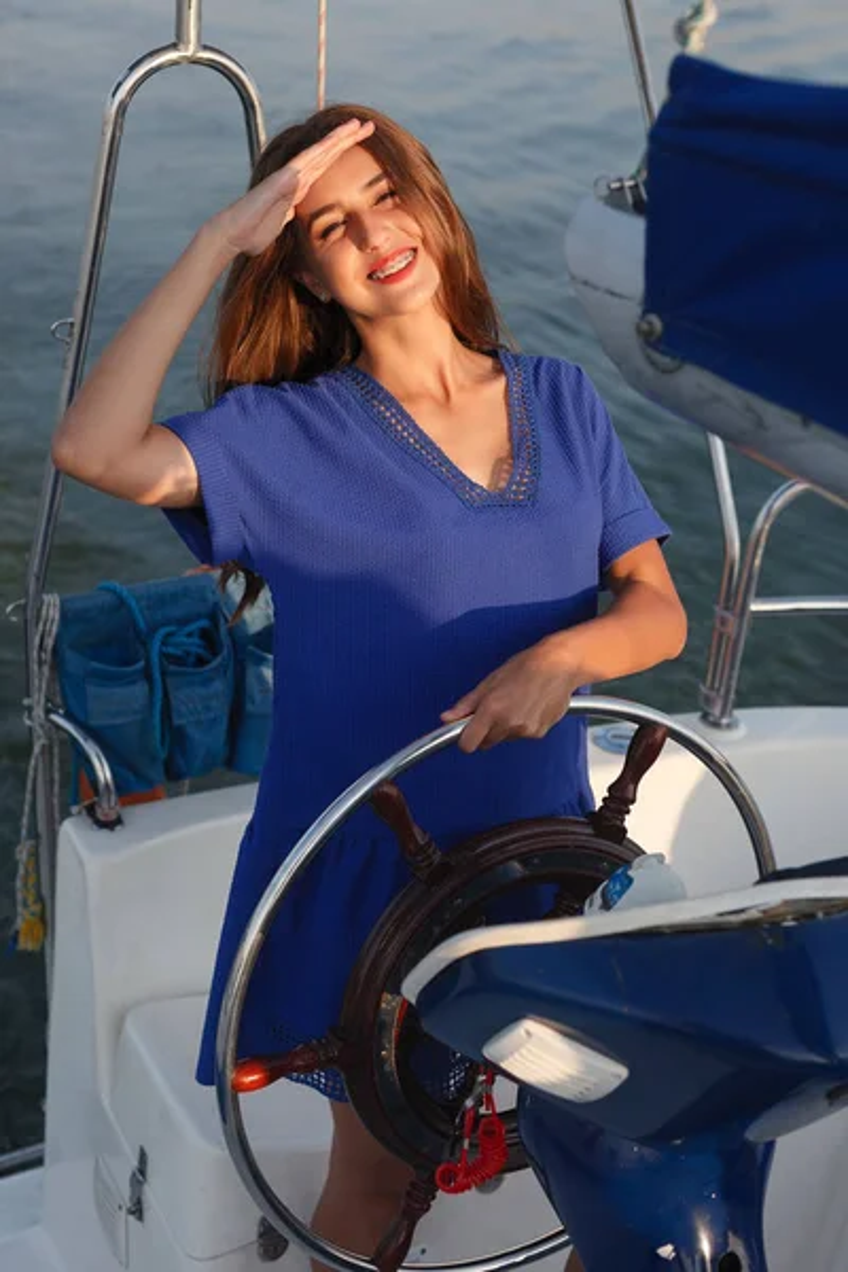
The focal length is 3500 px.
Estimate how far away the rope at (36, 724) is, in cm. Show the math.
Opposite edges: (43, 597), (27, 951)
Physical span: about 38.7 cm
Span in the image = sqrt((43 - 27)^2 + (951 - 597)^2) = 354 px
Distance = focal length * physical span / span in the image = 3500 * 38.7 / 354 = 382.6 cm
